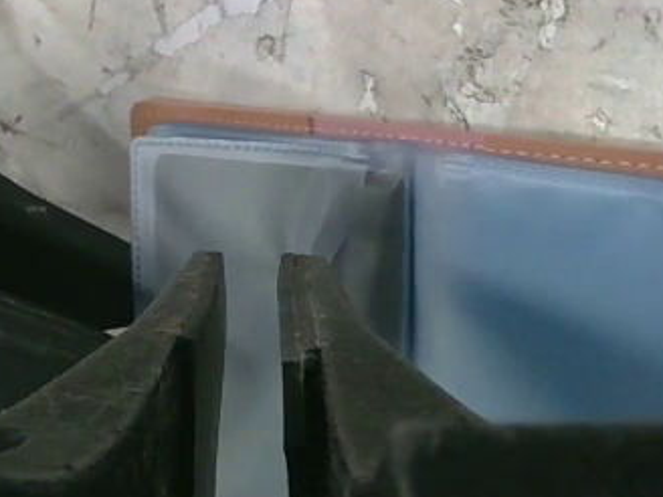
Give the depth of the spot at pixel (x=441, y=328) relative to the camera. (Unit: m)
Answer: I'd estimate 0.171 m.
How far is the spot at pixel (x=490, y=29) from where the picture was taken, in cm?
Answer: I'd estimate 15.8 cm.
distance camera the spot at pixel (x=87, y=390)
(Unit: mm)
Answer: Close to 88 mm.
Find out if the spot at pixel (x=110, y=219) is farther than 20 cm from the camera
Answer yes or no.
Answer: yes
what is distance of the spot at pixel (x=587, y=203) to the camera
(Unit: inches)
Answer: Close to 5.7 in.
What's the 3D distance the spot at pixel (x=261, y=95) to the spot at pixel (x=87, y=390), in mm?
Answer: ~121 mm
